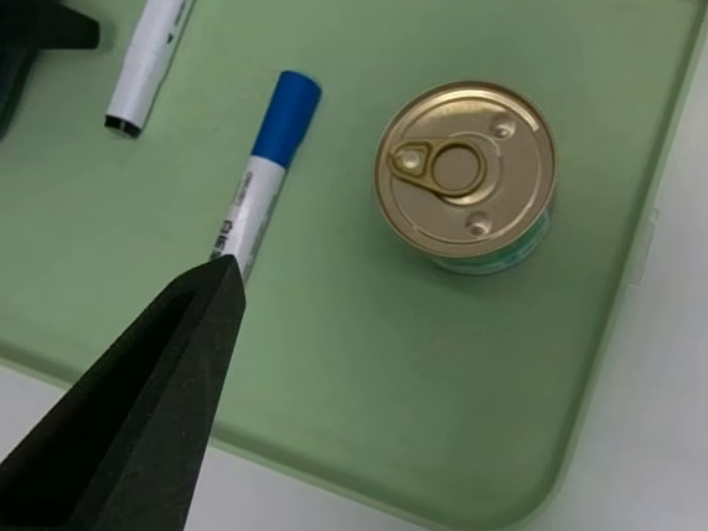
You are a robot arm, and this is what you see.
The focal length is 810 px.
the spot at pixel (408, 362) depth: 313 mm
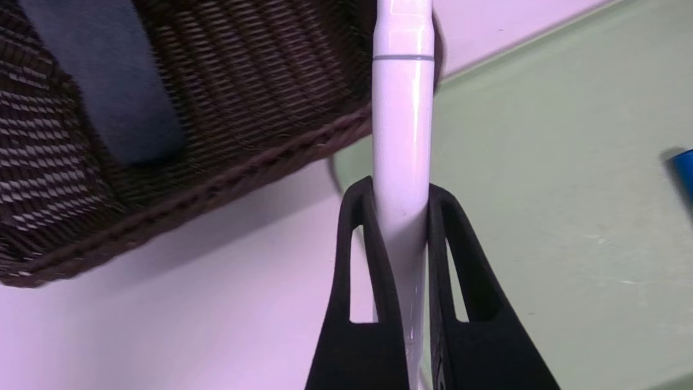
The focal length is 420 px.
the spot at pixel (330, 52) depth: 320 mm
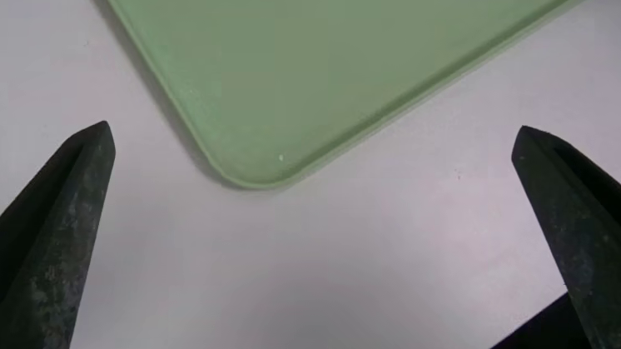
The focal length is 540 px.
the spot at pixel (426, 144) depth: 319 mm
